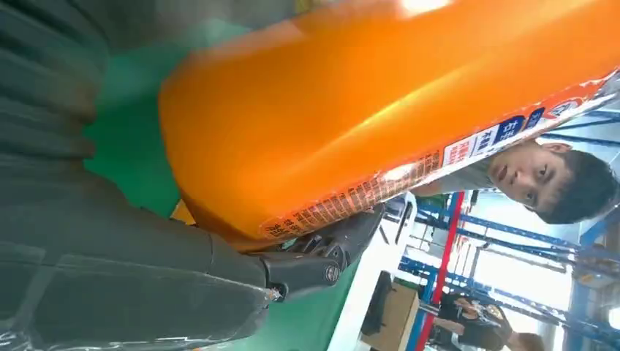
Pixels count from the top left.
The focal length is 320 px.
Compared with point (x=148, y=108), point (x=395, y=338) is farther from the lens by 718 mm.
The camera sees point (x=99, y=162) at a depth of 223 mm.
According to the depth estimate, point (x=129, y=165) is 241 mm from the camera.
